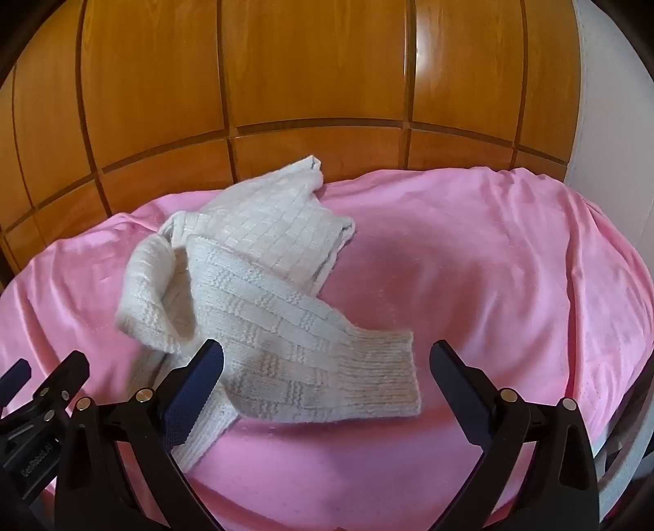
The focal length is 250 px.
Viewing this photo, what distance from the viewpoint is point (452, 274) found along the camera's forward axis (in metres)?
0.248

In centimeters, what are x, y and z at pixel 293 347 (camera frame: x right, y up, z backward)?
(-2.0, -4.8, -15.4)

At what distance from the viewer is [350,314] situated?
219mm

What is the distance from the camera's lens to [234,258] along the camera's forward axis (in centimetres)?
16.3

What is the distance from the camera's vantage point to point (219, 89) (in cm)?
33.2

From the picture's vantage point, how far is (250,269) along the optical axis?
163 millimetres

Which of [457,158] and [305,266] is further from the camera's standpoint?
[457,158]

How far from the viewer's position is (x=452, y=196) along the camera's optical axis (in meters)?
0.386

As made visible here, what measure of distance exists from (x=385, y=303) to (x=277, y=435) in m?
0.147

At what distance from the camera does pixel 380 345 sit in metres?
0.180

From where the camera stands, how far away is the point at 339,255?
0.270 meters

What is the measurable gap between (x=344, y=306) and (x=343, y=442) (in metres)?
0.120

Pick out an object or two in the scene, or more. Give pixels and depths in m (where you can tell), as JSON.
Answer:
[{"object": "pink blanket", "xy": [469, 286], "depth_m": 0.235}, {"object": "white wall", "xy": [604, 102]}]

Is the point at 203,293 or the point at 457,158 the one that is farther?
the point at 457,158

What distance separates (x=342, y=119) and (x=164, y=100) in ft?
1.141

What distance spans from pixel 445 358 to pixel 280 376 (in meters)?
0.095

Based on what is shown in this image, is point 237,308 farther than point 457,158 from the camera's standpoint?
No

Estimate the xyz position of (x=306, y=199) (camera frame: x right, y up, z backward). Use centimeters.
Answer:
(-2.2, 9.4, -31.5)
